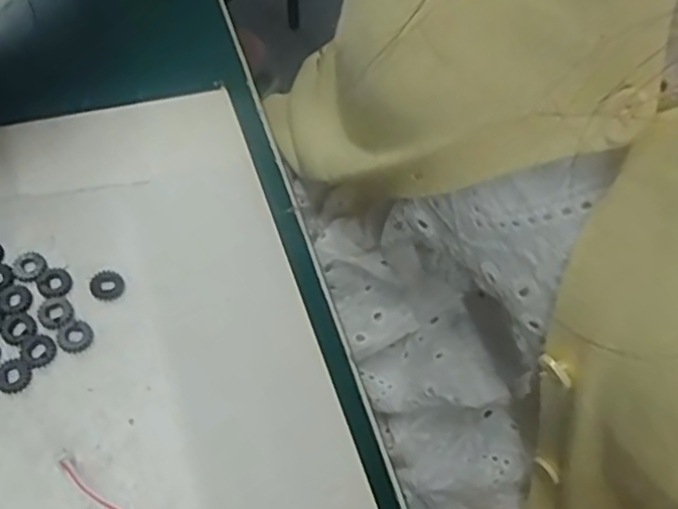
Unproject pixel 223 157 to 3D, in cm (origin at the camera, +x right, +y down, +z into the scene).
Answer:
(-4.3, -3.5, 24.9)

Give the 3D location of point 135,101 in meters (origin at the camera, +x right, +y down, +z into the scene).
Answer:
(-0.080, -0.060, 0.262)

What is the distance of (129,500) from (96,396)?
0.03m

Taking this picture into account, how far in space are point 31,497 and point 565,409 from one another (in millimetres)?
168

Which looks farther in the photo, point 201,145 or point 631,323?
point 201,145

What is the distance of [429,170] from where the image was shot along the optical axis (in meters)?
0.23

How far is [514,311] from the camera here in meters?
0.23

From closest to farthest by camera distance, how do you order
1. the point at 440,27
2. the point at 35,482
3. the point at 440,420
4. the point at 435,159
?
the point at 35,482 < the point at 440,27 < the point at 435,159 < the point at 440,420

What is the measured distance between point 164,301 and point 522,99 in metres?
0.12

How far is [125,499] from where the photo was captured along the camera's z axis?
17.7cm

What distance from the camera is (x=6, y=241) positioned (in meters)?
0.21

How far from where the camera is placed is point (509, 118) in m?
0.20

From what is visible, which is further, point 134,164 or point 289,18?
point 289,18

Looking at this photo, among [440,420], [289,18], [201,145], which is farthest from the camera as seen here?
[289,18]

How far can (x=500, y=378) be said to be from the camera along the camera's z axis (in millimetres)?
302

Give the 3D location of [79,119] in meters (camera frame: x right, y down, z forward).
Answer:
(-0.099, -0.051, 0.253)

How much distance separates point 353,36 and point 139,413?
0.470 feet

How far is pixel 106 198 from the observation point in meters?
0.23

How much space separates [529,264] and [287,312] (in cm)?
7.6

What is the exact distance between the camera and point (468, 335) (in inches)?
12.70

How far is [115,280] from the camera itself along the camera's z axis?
0.21 m

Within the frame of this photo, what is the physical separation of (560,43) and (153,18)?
0.19m
